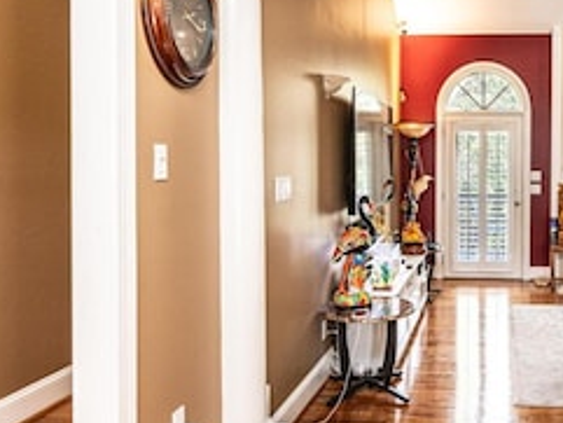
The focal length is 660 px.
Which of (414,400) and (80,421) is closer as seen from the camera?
(80,421)

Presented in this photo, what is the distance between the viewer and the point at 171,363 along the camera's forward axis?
2.59 metres

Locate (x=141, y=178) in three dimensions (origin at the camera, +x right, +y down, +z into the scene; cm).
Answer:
(-42, -11, 232)

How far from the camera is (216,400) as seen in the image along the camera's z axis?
9.68ft

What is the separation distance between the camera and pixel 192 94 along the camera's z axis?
263 centimetres

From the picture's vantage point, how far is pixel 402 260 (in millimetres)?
4510

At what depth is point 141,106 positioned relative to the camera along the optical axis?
230 centimetres

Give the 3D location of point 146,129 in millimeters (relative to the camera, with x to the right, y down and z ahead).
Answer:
(-412, -275, 2341)

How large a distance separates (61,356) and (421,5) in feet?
16.2

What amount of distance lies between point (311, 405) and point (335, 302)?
56 cm

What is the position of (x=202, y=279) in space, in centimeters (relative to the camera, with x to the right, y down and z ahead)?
(-27, 26, 277)

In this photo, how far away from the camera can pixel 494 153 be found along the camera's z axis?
7338 millimetres

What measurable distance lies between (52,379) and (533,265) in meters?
5.17

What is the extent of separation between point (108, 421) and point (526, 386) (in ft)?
8.18

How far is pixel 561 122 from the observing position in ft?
23.2

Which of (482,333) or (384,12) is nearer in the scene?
(482,333)

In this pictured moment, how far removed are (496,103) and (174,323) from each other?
579 cm

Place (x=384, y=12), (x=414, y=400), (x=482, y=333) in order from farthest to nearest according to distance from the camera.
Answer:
(x=384, y=12)
(x=482, y=333)
(x=414, y=400)

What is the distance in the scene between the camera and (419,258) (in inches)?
206

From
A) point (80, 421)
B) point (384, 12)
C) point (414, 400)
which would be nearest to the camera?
point (80, 421)

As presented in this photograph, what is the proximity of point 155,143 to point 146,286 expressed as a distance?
472 millimetres

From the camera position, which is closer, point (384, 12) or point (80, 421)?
point (80, 421)

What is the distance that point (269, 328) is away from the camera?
3.31 meters
